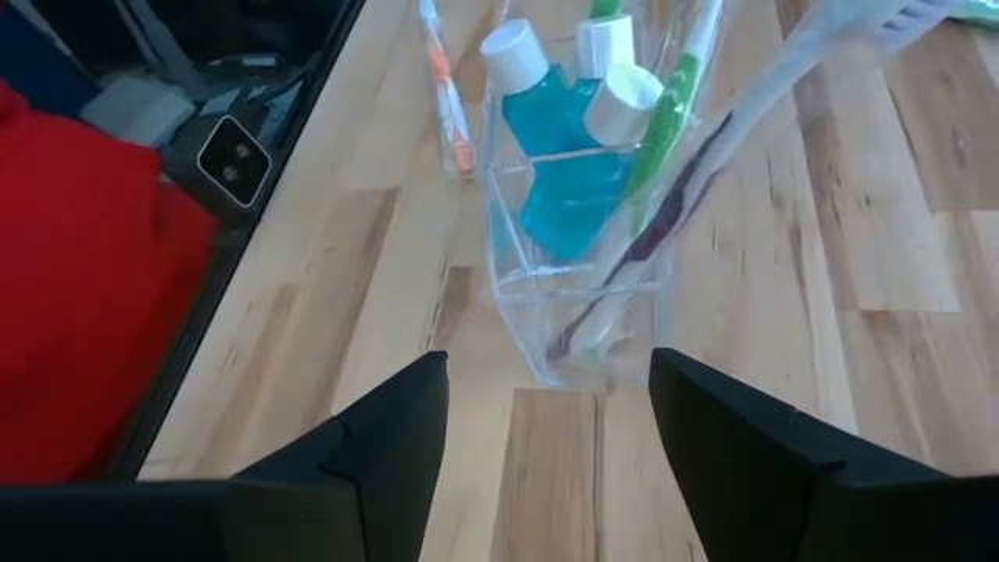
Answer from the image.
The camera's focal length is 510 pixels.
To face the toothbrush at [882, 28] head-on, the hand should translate 56 mm right and 66 mm up.
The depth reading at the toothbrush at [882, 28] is 89 mm.
